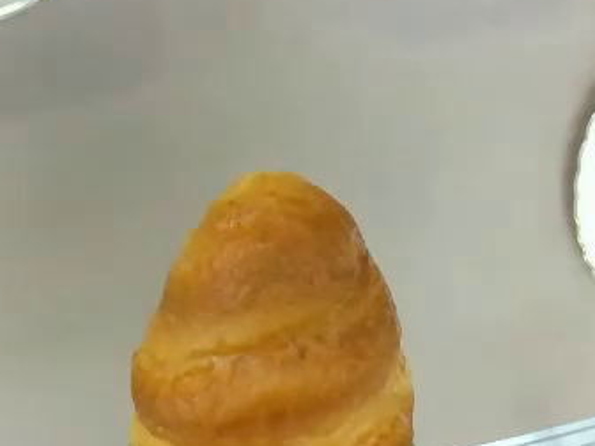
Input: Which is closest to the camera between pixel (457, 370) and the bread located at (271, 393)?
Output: bread located at (271, 393)
